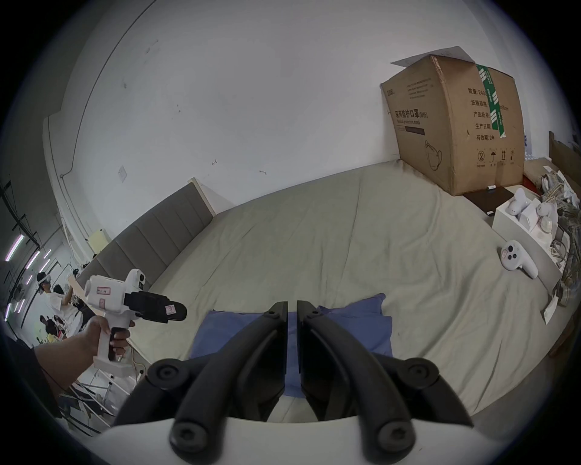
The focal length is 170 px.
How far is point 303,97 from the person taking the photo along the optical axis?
32.29 inches

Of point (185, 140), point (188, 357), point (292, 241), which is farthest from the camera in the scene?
point (185, 140)

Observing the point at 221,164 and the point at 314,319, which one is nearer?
the point at 314,319

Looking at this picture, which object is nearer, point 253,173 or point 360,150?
point 360,150

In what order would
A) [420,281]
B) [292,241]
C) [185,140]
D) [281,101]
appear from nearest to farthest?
1. [420,281]
2. [292,241]
3. [281,101]
4. [185,140]

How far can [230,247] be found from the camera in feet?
2.42

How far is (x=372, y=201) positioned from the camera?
1.974 feet

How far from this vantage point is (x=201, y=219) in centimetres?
125.4

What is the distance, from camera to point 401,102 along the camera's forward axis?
56.4 centimetres

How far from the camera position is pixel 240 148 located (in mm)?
1078

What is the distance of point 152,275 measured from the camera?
0.78 metres

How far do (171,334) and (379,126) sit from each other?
4.628 feet

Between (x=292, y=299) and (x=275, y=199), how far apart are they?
30.07 inches

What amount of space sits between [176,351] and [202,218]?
1.10 meters

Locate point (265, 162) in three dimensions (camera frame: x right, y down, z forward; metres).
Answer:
(-0.171, -0.482, 1.114)

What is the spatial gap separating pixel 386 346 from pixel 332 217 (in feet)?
1.54

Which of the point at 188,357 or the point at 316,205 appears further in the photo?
the point at 316,205

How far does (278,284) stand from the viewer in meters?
0.44

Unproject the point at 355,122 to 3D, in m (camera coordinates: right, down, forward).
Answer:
(0.391, -0.665, 0.856)

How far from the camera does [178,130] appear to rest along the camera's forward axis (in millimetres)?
1038

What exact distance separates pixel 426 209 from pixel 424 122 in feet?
1.27

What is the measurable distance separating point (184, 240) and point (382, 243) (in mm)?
1183

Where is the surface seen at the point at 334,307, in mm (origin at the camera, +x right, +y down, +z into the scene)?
(90, 152, 321)
